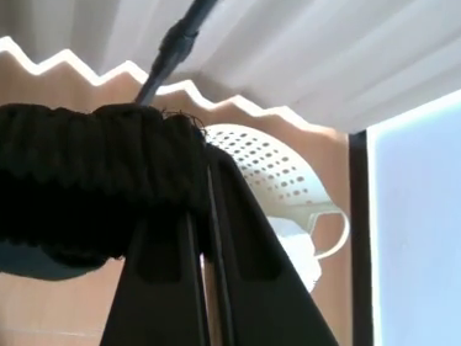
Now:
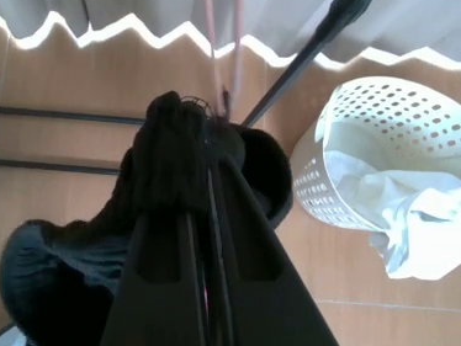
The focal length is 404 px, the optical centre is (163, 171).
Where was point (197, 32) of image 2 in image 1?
[79, 61]
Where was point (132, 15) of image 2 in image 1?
[7, 38]
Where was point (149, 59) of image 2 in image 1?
[25, 85]
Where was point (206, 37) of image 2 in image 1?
[89, 66]
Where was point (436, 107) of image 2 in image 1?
[285, 159]
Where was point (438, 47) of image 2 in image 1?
[294, 108]
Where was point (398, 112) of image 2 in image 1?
[255, 160]
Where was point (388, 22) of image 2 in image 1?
[251, 79]
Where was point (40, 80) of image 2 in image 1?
out of view
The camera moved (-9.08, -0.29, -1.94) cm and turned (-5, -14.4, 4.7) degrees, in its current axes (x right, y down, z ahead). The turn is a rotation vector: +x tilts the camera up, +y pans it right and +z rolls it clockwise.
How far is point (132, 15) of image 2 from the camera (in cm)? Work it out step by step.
Same point in image 1: (7, 38)
Lens distortion: small
Corrected for the turn = (7, 38) rotated by (5, 14.4, -4.7) degrees = (101, 17)
Parallax in x = 101 − 132 = -31 px
Pixels from centre = 101 − 163 = -62 px
Depth = (focal length × move right − pixels from centre × move ahead) / parallax = (404 × (-9.08) − (-62) × (-1.94)) / (-31) = (-3668.32 − 120.28) / (-31) = -3788.6 / (-31) = 122.2 cm
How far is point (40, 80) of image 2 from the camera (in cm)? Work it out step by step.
Same point in image 1: out of view, so can't triangulate
Depth ≈ 125.6 cm
